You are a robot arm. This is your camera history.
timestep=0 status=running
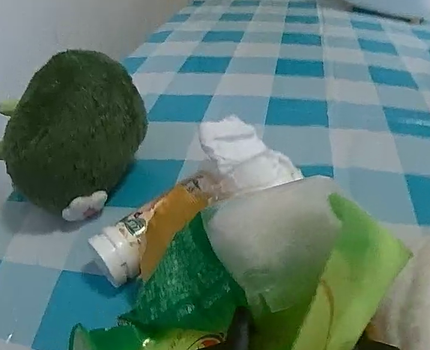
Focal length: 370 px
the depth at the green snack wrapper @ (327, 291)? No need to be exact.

8cm.

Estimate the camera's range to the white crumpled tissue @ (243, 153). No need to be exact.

18cm.

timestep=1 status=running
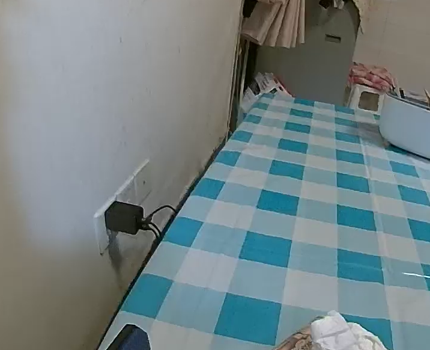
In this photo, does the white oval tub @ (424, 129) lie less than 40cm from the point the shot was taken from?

No.

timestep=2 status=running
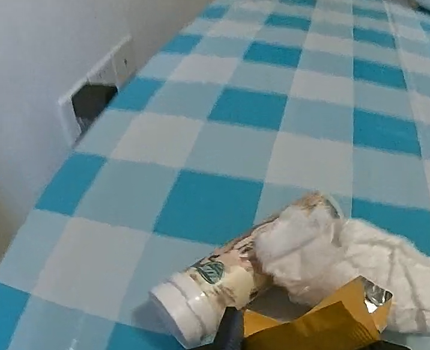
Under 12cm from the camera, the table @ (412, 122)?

No.

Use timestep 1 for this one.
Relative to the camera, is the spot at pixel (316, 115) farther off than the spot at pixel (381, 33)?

No.

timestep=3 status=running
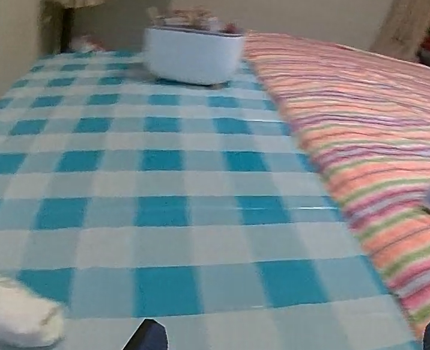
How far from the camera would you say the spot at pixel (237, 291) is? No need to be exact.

31cm.

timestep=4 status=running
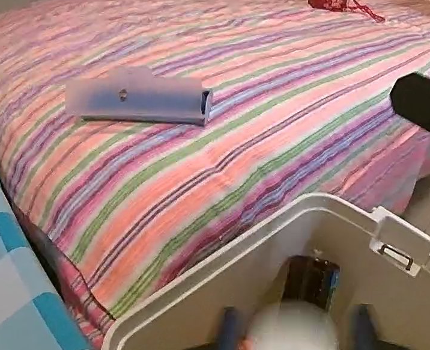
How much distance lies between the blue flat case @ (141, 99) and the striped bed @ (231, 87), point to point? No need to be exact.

14cm.

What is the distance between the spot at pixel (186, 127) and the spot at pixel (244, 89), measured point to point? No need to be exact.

11cm.

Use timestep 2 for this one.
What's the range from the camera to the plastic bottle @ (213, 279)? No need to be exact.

15cm.

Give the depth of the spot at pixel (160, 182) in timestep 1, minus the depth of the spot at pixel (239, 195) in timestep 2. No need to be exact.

75cm.

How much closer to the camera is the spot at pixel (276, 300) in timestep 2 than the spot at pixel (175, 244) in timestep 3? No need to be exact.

19cm.

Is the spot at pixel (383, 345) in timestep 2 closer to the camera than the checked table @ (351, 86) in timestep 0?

Yes.

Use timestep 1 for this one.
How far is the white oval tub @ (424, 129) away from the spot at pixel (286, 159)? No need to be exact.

31cm.

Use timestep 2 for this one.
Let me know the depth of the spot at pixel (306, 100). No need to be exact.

31cm.

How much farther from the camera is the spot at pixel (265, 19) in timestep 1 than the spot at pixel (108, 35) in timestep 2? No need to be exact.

99cm.

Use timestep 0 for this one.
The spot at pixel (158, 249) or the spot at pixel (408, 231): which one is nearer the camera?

The spot at pixel (158, 249).

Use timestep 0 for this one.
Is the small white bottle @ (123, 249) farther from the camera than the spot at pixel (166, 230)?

Yes.

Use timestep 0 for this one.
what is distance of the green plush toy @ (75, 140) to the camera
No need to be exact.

21cm.

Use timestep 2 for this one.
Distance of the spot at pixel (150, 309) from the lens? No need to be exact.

18cm.

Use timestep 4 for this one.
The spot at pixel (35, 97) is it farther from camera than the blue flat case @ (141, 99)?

Yes.

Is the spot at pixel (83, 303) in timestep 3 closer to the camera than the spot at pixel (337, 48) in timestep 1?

Yes.

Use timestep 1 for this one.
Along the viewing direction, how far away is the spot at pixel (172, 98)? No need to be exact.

96cm.

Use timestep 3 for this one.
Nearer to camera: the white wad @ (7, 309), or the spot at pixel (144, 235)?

The white wad @ (7, 309).

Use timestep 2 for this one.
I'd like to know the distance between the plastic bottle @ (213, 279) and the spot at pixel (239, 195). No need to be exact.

8cm.

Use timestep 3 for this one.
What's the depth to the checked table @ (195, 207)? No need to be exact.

40cm.

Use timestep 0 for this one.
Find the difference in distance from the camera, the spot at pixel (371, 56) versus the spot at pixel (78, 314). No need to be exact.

26cm.

